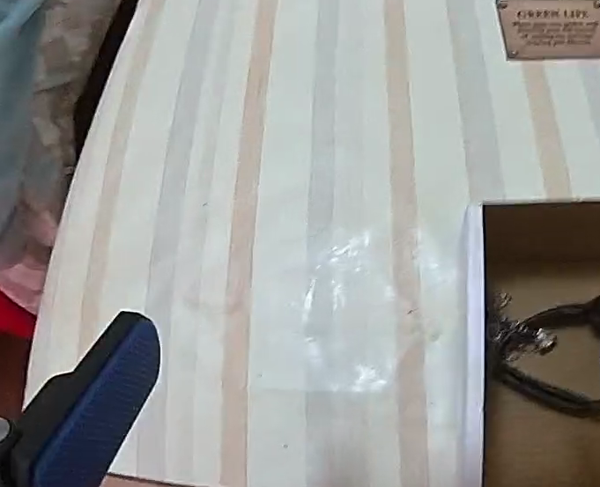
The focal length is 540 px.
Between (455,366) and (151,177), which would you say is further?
(151,177)

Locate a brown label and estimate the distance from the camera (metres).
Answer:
(559, 30), 0.279 metres

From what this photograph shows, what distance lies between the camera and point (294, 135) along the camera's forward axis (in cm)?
29.1

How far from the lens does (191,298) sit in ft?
0.892

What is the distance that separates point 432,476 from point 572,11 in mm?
278

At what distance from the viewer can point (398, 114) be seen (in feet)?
0.928

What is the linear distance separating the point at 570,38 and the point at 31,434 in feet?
1.062

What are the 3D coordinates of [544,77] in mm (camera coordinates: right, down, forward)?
(137, -92, 272)

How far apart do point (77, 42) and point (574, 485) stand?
45.6cm

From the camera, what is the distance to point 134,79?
1.080ft

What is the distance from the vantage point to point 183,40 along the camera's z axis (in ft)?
1.091

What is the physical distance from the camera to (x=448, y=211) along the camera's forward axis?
259 millimetres

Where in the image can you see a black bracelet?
(546, 394)

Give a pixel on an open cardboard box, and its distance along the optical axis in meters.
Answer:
[473, 354], 0.168 meters

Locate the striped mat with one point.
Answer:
[304, 133]

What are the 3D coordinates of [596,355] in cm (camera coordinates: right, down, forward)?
(13.3, 5.6, 21.9)

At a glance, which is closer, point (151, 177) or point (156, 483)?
point (156, 483)

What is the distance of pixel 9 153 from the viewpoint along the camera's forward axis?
0.314 metres

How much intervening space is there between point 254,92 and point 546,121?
0.547 feet

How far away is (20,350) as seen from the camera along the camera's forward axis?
0.799 m

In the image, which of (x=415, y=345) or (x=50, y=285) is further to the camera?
(x=50, y=285)
